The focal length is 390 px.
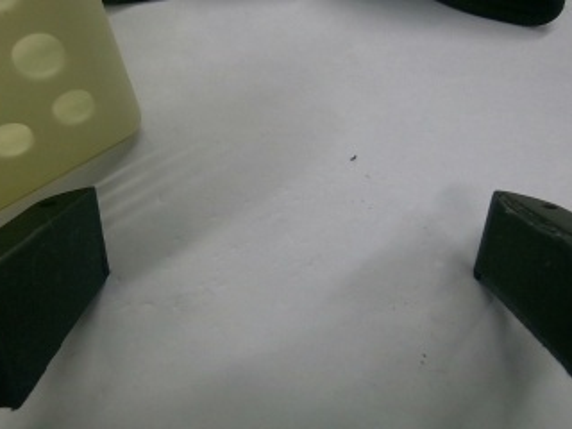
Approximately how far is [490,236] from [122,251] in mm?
85

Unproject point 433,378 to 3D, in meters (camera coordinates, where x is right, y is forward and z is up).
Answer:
(0.033, 0.088, -0.037)

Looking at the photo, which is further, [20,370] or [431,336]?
[431,336]

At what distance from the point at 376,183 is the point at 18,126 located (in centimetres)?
8.7

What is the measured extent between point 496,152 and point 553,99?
0.03 meters

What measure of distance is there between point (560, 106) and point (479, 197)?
0.05 metres

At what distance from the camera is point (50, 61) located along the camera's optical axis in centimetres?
7.3

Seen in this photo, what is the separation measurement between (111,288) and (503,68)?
135 mm

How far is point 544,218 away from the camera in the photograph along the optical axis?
0.229 ft

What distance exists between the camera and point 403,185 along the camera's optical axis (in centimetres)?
10.8

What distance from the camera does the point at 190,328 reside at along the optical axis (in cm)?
8.9

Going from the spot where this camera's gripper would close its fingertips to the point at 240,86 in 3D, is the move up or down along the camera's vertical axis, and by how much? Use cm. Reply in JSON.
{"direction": "up", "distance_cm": 3.5}

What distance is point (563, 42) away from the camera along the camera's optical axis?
13.6 centimetres

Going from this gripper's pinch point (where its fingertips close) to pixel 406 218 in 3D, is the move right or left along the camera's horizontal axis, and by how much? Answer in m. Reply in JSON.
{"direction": "right", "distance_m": 0.032}

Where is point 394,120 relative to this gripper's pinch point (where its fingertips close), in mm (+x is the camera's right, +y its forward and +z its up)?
(33, 9, 23)

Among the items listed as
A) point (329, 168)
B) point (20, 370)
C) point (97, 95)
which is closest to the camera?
point (20, 370)

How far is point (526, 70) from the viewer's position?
0.13 meters

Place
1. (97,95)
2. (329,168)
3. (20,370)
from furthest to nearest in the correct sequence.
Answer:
(329,168) > (97,95) > (20,370)

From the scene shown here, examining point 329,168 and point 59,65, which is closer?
point 59,65

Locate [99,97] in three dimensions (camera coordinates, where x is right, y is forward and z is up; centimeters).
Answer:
(-4.4, 8.8, 2.7)

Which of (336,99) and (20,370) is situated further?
(336,99)

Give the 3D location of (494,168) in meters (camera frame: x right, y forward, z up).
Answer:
(0.059, 0.112, 0.013)

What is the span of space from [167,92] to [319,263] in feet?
0.23

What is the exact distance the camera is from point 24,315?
0.197ft

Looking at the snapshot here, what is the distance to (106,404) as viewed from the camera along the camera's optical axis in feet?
0.27

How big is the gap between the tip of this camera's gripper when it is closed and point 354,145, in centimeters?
2.6

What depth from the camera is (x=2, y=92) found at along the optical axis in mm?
71
